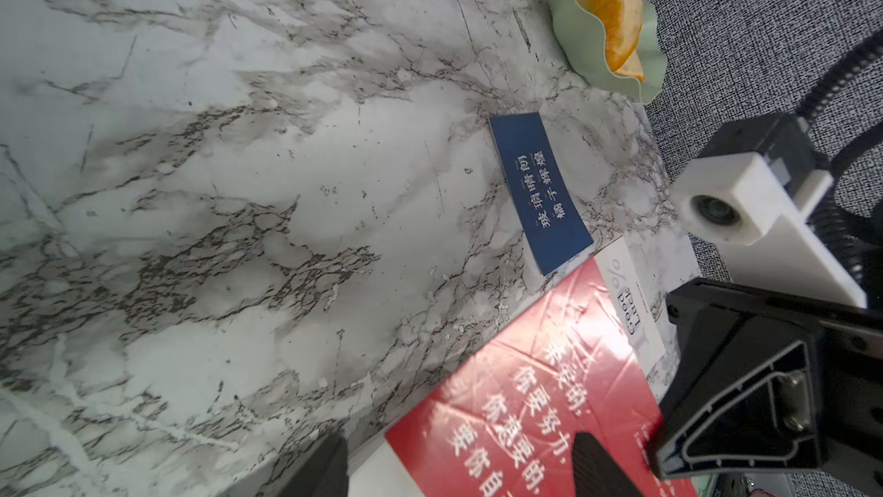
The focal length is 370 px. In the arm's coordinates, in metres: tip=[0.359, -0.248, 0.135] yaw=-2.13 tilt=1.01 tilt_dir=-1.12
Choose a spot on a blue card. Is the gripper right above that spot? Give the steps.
Blue card: pixel (541, 193)
Where the gripper would land: (418, 442)
Gap right in the image ~ 0.201 m
Gap up in the image ~ 0.172 m
Image right, in the arm's axes = (cos(yaw), sin(yaw)) = (cos(-2.13), sin(-2.13)) = (-0.531, -0.848)
Image up, in the arm's axes = (-sin(yaw), cos(yaw)) = (0.848, -0.531)
Move = gap right * image right + gap up * image up = 0.201 * (-0.531, -0.848) + 0.172 * (0.848, -0.531) = (0.039, -0.262) m
Goal = tip + move = (0.359, -0.248) + (0.039, -0.262) = (0.398, -0.510) m
Distance to move = sqrt(0.039**2 + (-0.262)**2) = 0.265 m
Lined up (within 0.02 m)? 0.265 >= 0.02, so no
